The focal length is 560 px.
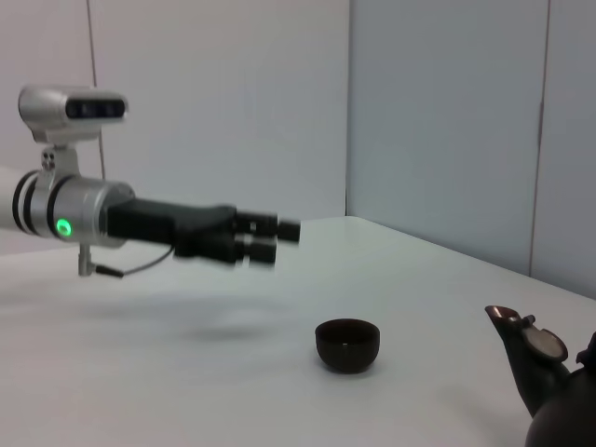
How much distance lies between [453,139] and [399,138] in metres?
0.112

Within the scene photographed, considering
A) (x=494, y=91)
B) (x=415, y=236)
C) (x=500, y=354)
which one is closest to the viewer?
(x=500, y=354)

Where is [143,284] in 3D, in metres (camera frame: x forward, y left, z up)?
(0.641, 0.182, -0.068)

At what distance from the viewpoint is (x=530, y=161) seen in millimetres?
660

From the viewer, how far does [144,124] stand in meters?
0.798

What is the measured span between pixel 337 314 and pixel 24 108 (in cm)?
32.6

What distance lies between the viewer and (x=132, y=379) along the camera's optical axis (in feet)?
1.402

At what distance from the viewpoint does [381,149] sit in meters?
0.898

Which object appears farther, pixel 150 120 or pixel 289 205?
pixel 289 205

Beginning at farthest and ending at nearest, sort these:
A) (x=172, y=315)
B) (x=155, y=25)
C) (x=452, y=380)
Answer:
(x=155, y=25)
(x=172, y=315)
(x=452, y=380)

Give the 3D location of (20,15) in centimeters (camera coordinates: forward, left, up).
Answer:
(69.8, 34.8, 25.7)

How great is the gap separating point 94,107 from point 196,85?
1.254 feet

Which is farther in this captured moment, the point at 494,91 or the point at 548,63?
the point at 494,91

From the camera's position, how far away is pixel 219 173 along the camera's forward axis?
2.846 ft

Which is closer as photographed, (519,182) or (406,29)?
(519,182)

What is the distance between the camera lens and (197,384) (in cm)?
42.1

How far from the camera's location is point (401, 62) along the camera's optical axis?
32.48 inches

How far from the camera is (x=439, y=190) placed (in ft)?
2.622

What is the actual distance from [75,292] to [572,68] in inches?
22.81

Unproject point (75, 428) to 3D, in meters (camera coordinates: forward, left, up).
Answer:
(0.365, 0.146, -0.131)

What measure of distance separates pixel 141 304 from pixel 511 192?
0.450 meters

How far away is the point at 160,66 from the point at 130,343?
17.39 inches

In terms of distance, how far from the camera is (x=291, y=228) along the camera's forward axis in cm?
49.0
